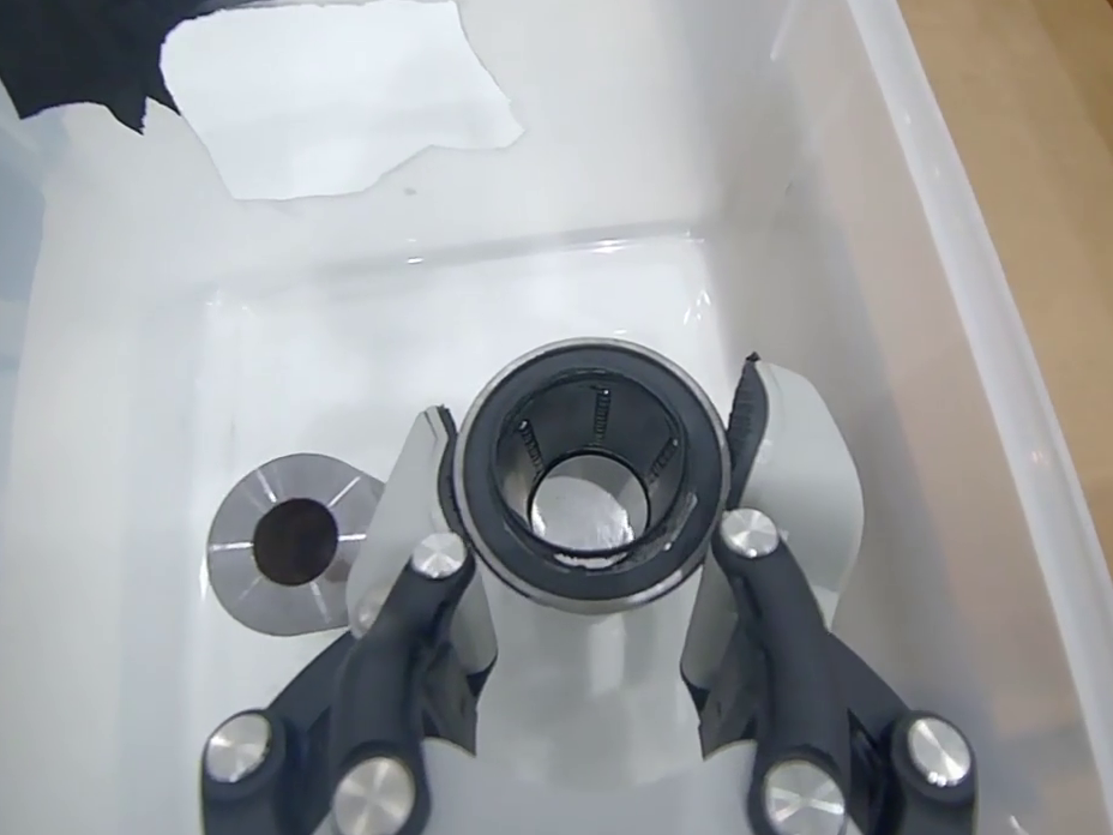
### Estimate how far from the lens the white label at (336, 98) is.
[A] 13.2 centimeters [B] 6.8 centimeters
[A] 13.2 centimeters

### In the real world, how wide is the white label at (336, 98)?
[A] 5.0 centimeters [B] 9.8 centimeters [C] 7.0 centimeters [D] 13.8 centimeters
[C] 7.0 centimeters

